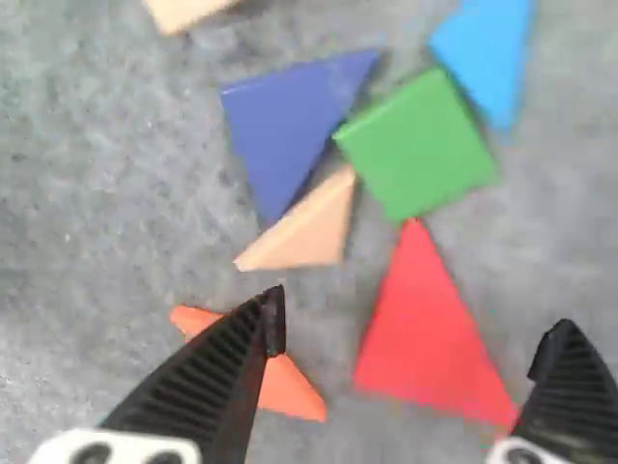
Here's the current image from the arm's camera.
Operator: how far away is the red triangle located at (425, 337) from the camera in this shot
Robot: About 0.166 meters.
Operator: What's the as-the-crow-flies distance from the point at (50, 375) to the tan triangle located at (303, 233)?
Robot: About 0.141 meters.
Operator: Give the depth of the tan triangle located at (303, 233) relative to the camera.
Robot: About 0.149 meters.
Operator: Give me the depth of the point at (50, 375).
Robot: About 0.199 meters.
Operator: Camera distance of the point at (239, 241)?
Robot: About 0.162 meters.
